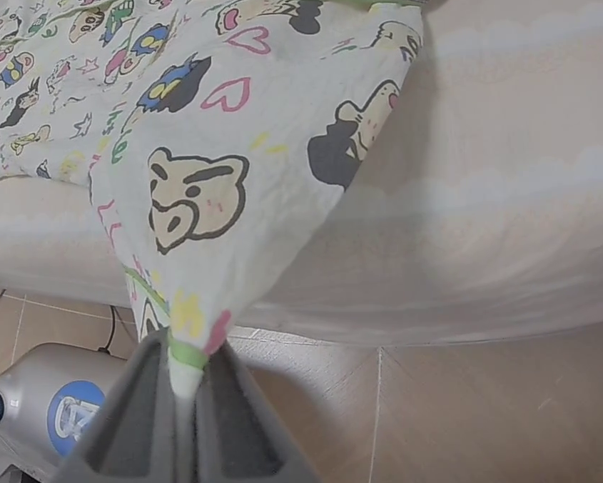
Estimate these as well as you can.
Operator: Could you estimate how far pixel (402, 67) is from the camera? Answer in millimeters. Use a full sentence.
Robot: Looking through the camera, pixel (402, 67) is about 137 millimetres away.
Operator: Depth check: which is nearer the camera, pixel (443, 250) or pixel (284, 299)? Use a full sentence.
Robot: Comparing pixel (443, 250) with pixel (284, 299), the nearer to the camera is pixel (443, 250).
Operator: What is the true 3D distance from pixel (402, 67) to pixel (175, 180)? Answer in millimeters. Use a full sentence.
Robot: Taking depth into account, pixel (402, 67) and pixel (175, 180) are 97 millimetres apart.
